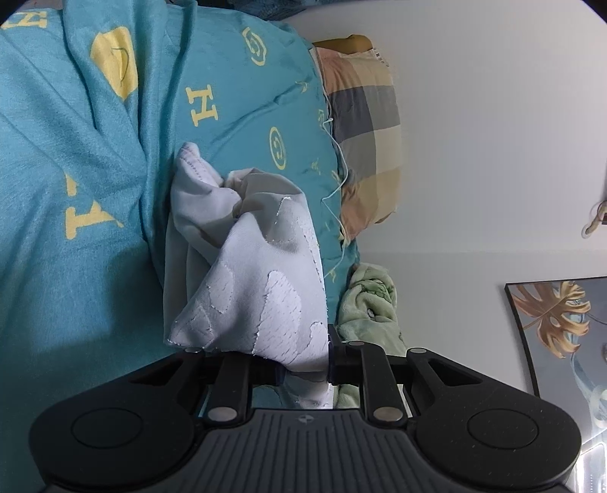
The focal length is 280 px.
Q: Is pixel column 416, row 44 nearer the camera than pixel column 103, row 81, or is it the reverse?
A: pixel column 103, row 81
Q: Along the viewing direction, how far away is pixel column 349, row 378?
A: That's 9.8 cm.
Q: distance from camera to pixel column 366, row 393?
A: Pixel column 366, row 393 sits about 7.0 cm away.
Q: Depth estimate for pixel column 452, row 162, please.
A: Pixel column 452, row 162 sits about 114.3 cm away.
Q: Pixel column 487, row 310 is how far from the camera?
A: Approximately 110.2 cm.
Q: Pixel column 416, row 44 is how far from pixel column 103, row 81?
A: Roughly 122.7 cm.
Q: the camera and pixel column 64, row 255 less than 8.3 cm apart?
A: No.
